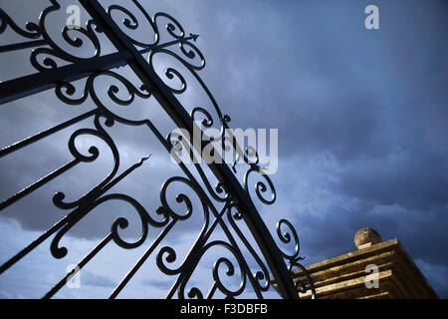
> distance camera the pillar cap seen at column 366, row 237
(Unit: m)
approximately 4.688 m
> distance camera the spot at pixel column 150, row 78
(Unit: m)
approximately 3.523 m
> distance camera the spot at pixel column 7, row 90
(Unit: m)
approximately 2.692 m
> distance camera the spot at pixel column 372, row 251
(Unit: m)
approximately 4.121 m
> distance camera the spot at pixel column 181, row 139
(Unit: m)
approximately 3.552 m
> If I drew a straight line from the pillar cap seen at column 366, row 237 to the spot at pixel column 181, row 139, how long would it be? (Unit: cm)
approximately 259.3 cm
